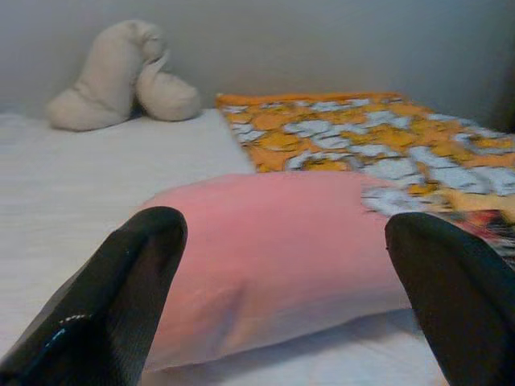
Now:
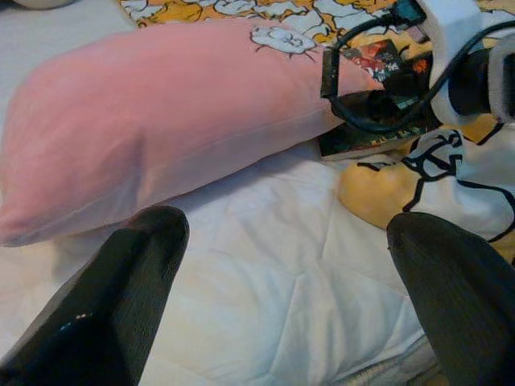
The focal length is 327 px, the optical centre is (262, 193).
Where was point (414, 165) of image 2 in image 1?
out of view
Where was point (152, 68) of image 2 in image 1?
[267, 220]
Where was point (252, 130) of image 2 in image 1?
[353, 296]
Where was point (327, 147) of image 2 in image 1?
hidden
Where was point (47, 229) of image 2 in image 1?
hidden
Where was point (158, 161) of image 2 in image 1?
[254, 313]
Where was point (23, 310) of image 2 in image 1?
out of view
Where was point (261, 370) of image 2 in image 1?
out of view
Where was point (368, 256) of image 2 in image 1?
out of view
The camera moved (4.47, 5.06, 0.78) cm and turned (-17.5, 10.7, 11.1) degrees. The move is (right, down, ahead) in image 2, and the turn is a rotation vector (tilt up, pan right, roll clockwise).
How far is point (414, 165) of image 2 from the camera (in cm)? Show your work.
Match in image 1: out of view, so can't triangulate
Estimated depth ≈ 32.8 cm
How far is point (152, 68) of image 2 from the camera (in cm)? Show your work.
Match in image 1: (267, 220)
Lens distortion: small
Corrected for the turn = (267, 220) rotated by (17.5, -10.7, -11.1) degrees = (200, 123)
Shift in y = 123 − 68 = 55 px
Pixels from centre = 123 − 193 = -70 px
Depth = (focal length × move down − pixels from centre × move ahead) / shift = (327 × 5.06 − (-70) × 0.78) / 55 = (1654.62 − (-54.6)) / 55 = 1709.22 / 55 = 31.1 cm
